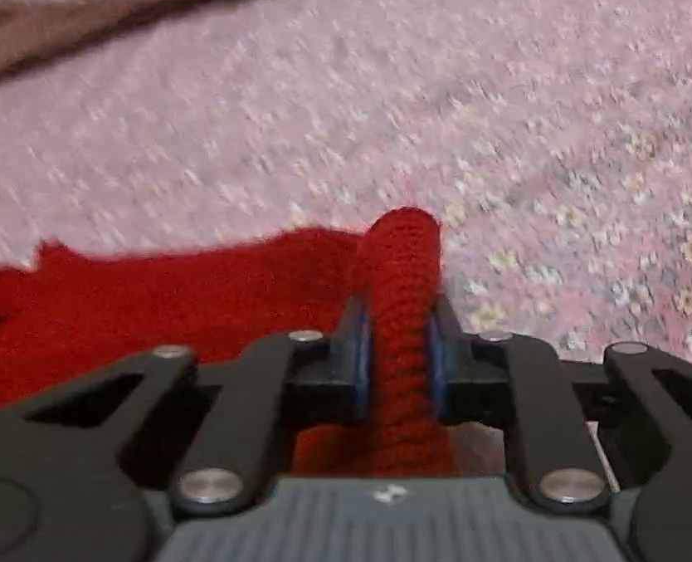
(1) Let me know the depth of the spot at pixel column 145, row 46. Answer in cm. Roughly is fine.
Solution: About 46 cm
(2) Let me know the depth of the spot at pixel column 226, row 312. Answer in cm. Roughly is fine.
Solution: About 18 cm
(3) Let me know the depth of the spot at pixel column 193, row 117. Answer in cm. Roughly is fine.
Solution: About 34 cm
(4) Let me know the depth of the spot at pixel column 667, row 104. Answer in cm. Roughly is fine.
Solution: About 24 cm
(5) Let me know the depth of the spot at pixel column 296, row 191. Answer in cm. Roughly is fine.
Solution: About 26 cm
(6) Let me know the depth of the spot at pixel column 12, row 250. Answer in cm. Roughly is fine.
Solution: About 28 cm
